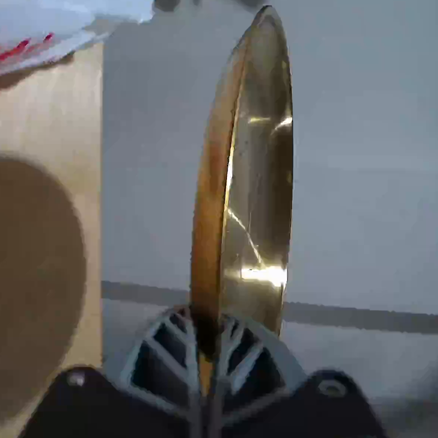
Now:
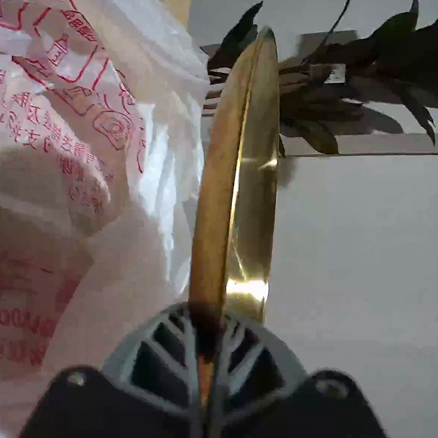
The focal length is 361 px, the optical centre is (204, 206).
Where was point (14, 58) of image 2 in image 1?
out of view
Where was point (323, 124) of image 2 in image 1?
out of view
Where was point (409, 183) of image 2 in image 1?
[387, 4]
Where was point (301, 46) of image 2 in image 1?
out of view
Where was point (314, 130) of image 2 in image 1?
out of view
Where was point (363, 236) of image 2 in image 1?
[338, 60]
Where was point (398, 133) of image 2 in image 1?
out of view
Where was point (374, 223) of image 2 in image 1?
[350, 46]
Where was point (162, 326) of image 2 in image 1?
on the gripper
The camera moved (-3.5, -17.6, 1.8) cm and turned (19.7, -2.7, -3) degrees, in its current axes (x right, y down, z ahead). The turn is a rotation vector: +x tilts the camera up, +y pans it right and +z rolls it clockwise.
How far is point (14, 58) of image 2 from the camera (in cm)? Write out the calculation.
In image 1: out of view, so can't triangulate
Depth by eye ≈ 24.7 cm
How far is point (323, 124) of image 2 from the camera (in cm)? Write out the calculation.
In image 1: out of view, so can't triangulate
Depth by eye ≈ 137.0 cm
